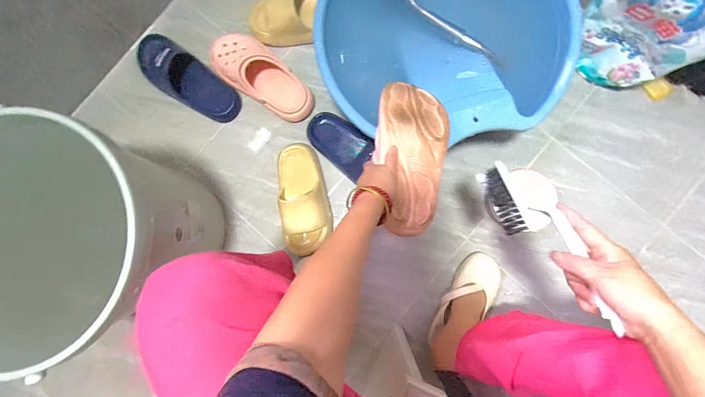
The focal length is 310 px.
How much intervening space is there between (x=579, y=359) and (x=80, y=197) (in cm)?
111.1

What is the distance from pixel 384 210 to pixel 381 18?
1.432 feet

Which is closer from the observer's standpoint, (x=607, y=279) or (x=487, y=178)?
(x=607, y=279)

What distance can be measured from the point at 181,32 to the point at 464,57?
703 mm

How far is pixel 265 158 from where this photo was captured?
776 mm

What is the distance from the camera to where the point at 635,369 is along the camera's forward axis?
37.5 cm

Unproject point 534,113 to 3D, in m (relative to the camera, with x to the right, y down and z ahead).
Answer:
(0.328, -0.152, 0.550)

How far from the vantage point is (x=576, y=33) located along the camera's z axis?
56.2 cm

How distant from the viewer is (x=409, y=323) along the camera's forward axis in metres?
0.681

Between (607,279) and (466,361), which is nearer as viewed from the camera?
(607,279)

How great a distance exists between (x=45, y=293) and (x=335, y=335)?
845mm

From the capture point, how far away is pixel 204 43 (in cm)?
78.4

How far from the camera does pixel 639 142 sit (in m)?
0.705

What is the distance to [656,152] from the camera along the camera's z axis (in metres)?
0.703

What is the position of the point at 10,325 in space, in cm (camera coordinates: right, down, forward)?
(-70.9, 26.3, 63.4)

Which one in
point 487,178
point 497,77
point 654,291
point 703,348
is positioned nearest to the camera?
point 703,348

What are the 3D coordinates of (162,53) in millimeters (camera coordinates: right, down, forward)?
(-448, -341, 719)

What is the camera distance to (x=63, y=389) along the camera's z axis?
30.78 inches

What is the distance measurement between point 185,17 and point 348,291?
0.855 m

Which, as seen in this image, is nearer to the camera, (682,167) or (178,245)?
(178,245)

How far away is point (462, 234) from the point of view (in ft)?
2.326

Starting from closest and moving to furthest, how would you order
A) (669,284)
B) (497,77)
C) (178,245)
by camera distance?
(178,245) → (497,77) → (669,284)

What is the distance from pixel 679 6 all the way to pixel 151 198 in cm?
90.2
